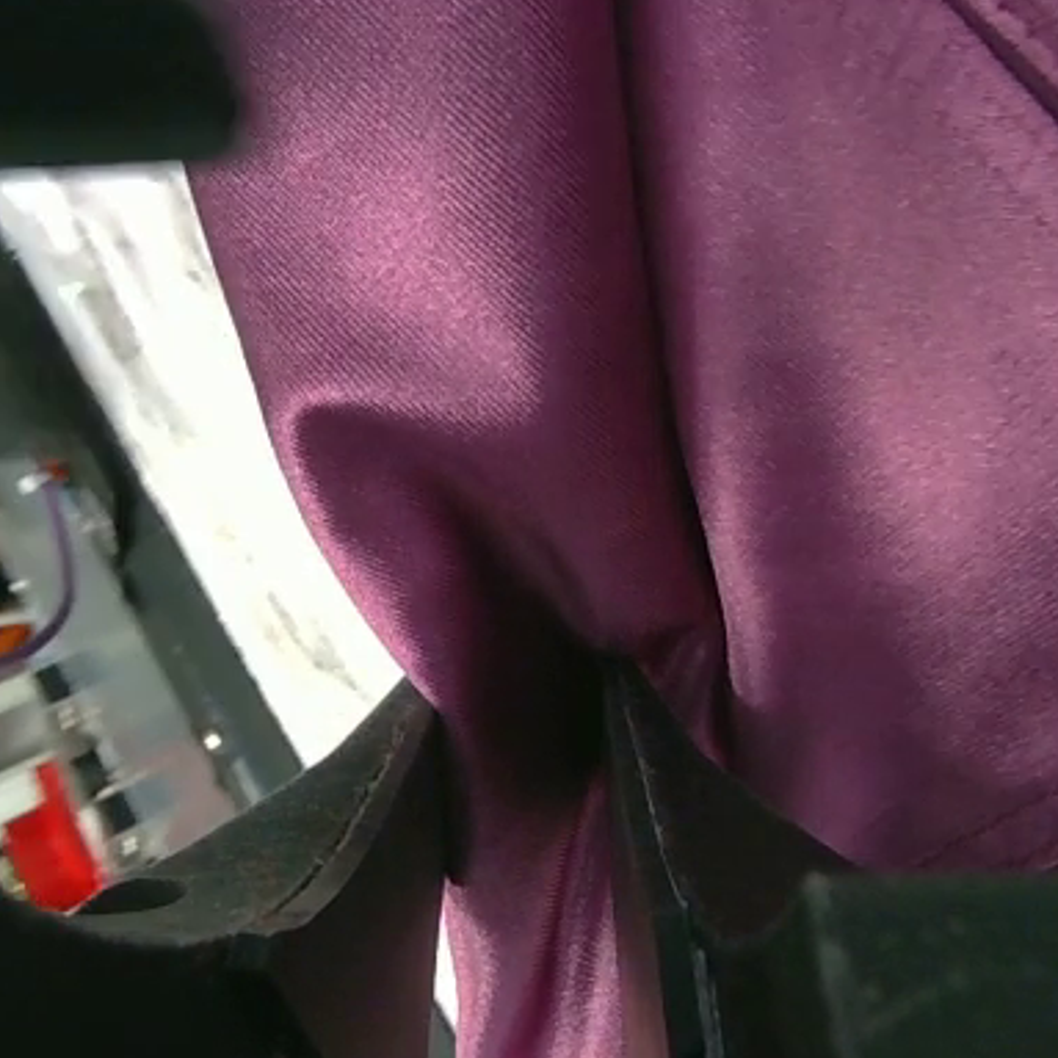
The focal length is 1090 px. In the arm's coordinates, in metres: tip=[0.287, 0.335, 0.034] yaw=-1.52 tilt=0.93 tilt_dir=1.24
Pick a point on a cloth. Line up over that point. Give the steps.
Cloth: at (766, 294)
Where the gripper would land: (581, 658)
Error right in the image: about 0.026 m
Error up in the image: about 0.060 m
Image right, in the arm's axes = (cos(yaw), sin(yaw)) = (cos(-1.52), sin(-1.52)) = (0.051, -0.999)
Image up, in the arm's axes = (-sin(yaw), cos(yaw)) = (0.999, 0.051)
Move = error right * image right + error up * image up = 0.026 * (0.051, -0.999) + 0.060 * (0.999, 0.051) = (0.061, -0.023) m
Goal = tip + move = (0.287, 0.335) + (0.061, -0.023) = (0.348, 0.312) m
Length of the move = sqrt(0.061^2 + (-0.023)^2) = 0.065 m
Lined up before the move (within 0.02 m)? 0.065 >= 0.02, so no
